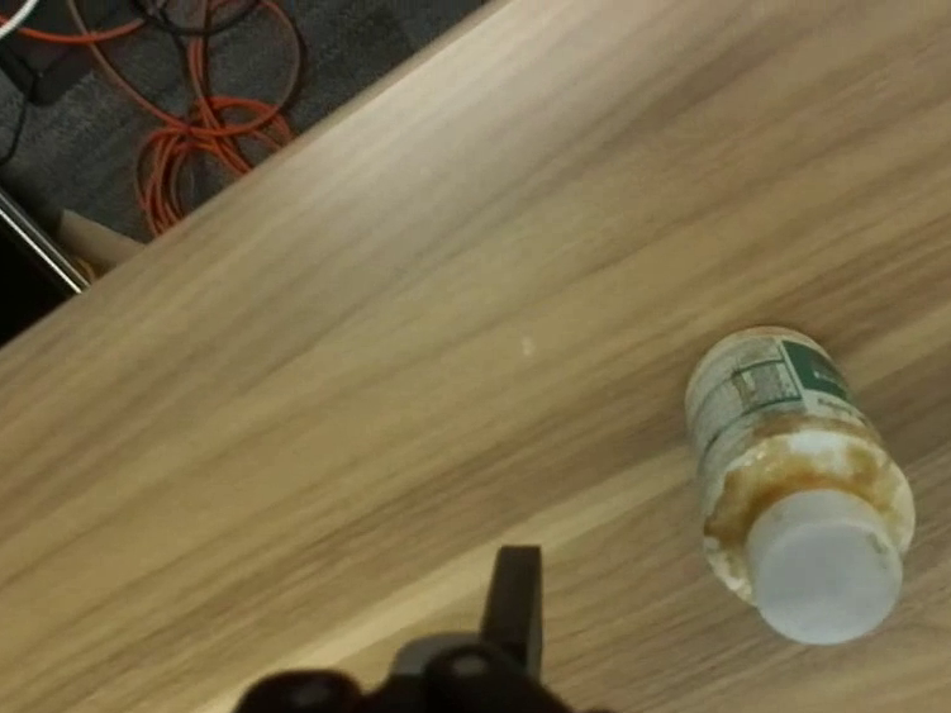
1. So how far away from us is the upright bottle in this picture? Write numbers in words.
Eighteen centimetres
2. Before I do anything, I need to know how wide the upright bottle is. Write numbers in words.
Four centimetres
